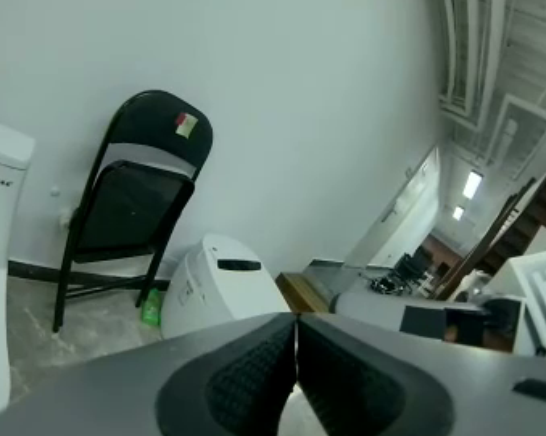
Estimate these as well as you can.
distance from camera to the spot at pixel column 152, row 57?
About 67.3 centimetres.
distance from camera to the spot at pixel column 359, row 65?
About 120.7 centimetres.
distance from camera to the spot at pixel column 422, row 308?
About 14.1 centimetres.
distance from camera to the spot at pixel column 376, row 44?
About 116.5 centimetres.
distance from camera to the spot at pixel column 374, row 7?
About 98.4 centimetres.
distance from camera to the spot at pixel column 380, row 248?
About 389.0 centimetres.
